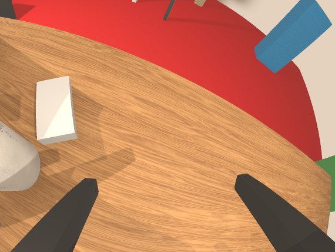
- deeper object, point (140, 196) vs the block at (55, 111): point (140, 196)
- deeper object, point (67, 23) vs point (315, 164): point (67, 23)
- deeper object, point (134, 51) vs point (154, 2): point (154, 2)
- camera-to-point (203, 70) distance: 1.66 m
